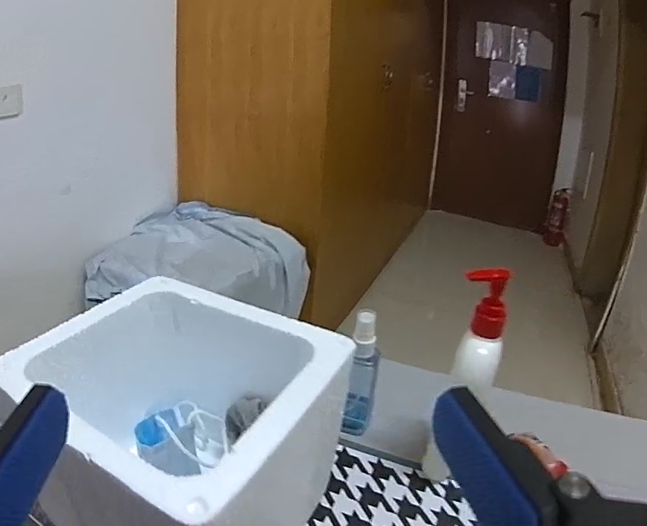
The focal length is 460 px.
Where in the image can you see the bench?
(645, 446)

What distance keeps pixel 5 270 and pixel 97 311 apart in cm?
101.0

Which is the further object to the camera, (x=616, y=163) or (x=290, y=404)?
(x=616, y=163)

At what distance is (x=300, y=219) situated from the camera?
1.529m

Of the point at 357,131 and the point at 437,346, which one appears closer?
the point at 357,131

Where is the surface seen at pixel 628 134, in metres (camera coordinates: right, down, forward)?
(1.791, -0.711, 2.127)

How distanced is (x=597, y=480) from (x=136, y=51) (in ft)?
5.168

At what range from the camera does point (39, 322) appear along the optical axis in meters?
1.184

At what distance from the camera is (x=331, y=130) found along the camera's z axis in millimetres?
1425

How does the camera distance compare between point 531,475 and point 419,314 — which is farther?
point 419,314

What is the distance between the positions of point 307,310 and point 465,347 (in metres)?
1.296

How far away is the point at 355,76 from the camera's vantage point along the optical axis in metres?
1.537

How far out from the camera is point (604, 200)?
2.339m

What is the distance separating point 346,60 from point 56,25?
92.7cm

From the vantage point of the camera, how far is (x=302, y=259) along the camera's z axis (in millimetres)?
1506

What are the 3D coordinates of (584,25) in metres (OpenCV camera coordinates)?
(2.144, -1.820, 2.829)

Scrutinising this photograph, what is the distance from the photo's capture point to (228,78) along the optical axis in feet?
4.716

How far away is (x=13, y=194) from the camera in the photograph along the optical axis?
1.008 meters
